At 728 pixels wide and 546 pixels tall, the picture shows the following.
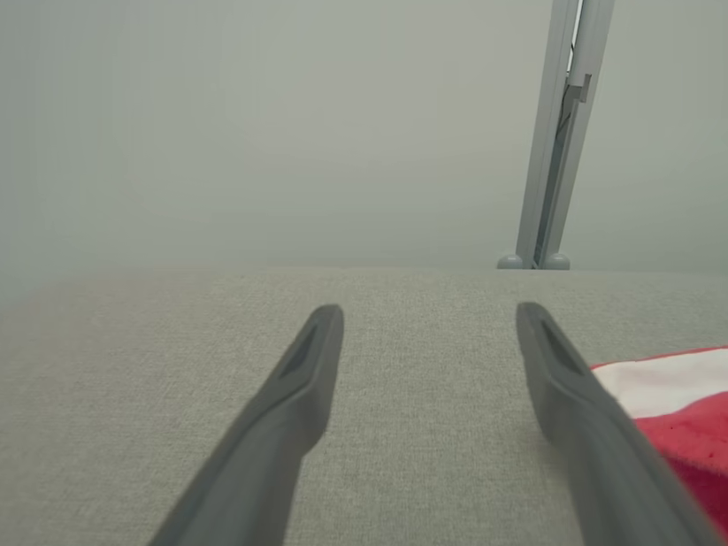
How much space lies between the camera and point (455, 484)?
0.19m

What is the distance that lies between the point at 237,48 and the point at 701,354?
1.855 ft

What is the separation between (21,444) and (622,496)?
278mm

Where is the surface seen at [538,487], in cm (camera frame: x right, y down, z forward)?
(7.6, 9.5, 18.3)

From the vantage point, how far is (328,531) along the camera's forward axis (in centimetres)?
17.9

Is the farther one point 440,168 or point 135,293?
point 440,168

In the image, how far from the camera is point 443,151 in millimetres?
569

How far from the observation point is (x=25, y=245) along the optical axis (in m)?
0.72

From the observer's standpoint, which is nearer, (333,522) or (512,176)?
(333,522)

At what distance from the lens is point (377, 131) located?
567 mm

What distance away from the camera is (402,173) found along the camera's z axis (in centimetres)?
59.2

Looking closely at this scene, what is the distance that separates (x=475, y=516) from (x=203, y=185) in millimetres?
577

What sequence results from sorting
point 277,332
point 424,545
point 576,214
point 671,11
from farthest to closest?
point 576,214 → point 671,11 → point 277,332 → point 424,545

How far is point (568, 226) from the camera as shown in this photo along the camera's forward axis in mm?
612

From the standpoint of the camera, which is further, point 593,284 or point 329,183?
point 329,183

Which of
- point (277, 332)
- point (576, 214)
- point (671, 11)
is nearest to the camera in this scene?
point (277, 332)

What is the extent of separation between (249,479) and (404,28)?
1.784 feet

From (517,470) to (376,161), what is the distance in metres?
0.47

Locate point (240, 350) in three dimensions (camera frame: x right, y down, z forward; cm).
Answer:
(-7.6, 4.9, 28.9)

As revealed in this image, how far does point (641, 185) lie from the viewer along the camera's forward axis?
558 millimetres

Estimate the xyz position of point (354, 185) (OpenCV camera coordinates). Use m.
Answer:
(-0.012, -0.120, 0.610)

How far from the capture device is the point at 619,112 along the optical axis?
517 mm

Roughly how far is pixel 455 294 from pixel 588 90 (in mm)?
379
